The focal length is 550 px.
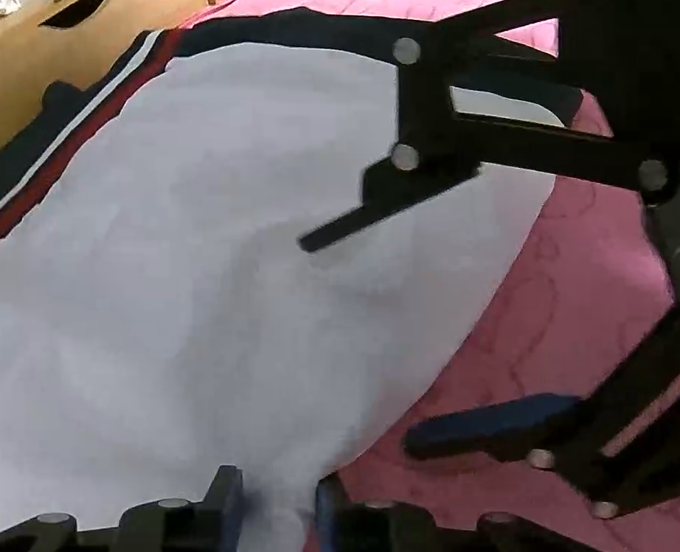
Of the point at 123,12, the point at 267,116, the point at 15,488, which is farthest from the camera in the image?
the point at 123,12

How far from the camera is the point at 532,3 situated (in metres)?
0.114

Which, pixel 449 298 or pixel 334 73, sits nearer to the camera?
pixel 449 298

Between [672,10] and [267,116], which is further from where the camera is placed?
[267,116]

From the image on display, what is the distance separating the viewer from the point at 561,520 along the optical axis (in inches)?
6.16

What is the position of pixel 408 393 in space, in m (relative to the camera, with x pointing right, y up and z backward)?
(0.023, -0.038, -0.178)

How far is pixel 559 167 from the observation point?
0.403 feet

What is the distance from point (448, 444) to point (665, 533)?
86 millimetres

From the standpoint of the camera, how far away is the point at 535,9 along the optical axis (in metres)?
0.114

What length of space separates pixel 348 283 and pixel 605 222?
115 mm

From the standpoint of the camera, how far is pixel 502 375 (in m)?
0.185

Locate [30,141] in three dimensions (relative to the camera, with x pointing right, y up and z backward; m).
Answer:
(-0.184, 0.089, -0.294)

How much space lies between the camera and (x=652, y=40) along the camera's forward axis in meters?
0.102

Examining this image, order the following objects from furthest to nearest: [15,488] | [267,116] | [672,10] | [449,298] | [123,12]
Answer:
[123,12]
[267,116]
[449,298]
[15,488]
[672,10]

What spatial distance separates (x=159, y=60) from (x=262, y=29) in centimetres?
6.5

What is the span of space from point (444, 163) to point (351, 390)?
0.075m

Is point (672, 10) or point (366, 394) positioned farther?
point (366, 394)

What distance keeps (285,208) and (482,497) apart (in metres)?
0.126

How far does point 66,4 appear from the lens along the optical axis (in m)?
0.338

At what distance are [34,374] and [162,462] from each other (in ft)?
0.190

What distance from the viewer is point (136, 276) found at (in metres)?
0.190

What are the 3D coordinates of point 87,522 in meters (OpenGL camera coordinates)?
(-0.074, -0.071, -0.139)

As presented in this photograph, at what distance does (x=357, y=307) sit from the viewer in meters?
0.188
